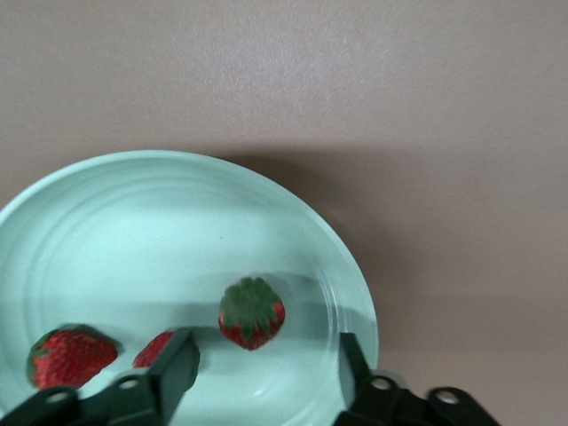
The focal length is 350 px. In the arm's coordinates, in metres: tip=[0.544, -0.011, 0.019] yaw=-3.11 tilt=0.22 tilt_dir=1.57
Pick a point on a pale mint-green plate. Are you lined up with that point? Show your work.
Pale mint-green plate: pixel (133, 221)
Where the gripper would land: (266, 338)
Offset right in the picture ~ -0.065 m
Offset up in the picture ~ 0.056 m
Picture right, in the arm's axes = (cos(yaw), sin(yaw)) = (cos(-3.11), sin(-3.11)) = (-1.000, -0.032)
Picture up, in the arm's axes = (-sin(yaw), cos(yaw)) = (0.032, -1.000)
Move = offset right * picture right + offset up * picture up = -0.065 * (-1.000, -0.032) + 0.056 * (0.032, -1.000) = (0.067, -0.054) m
Goal = tip + move = (0.544, -0.011) + (0.067, -0.054) = (0.611, -0.065) m
Distance to move = sqrt(0.067**2 + (-0.054)**2) = 0.086 m
Lined up (within 0.02 m)? 0.086 >= 0.02, so no
